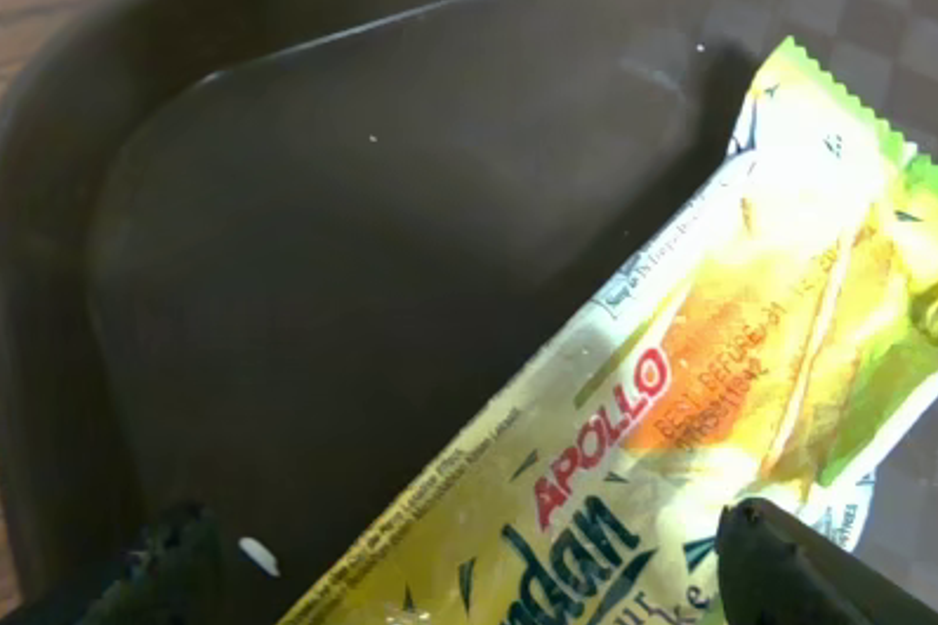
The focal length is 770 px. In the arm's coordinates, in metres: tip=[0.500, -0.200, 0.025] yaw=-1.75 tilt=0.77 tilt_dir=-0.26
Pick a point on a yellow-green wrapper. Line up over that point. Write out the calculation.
Yellow-green wrapper: pixel (750, 364)
Going straight down, the gripper lands at: (453, 539)
Error right in the picture ~ 0.042 m
Error up in the picture ~ 0.024 m
Picture right, in the arm's axes = (cos(yaw), sin(yaw)) = (cos(-1.75), sin(-1.75)) = (-0.178, -0.984)
Picture up, in the arm's axes = (-sin(yaw), cos(yaw)) = (0.984, -0.178)
Move = error right * picture right + error up * picture up = 0.042 * (-0.178, -0.984) + 0.024 * (0.984, -0.178) = (0.016, -0.046) m
New position = tip + move = (0.500, -0.200) + (0.016, -0.046) = (0.516, -0.246) m
Distance to move = sqrt(0.016**2 + (-0.046)**2) = 0.049 m
Lined up before moving (within 0.02 m)? 0.049 >= 0.02, so no
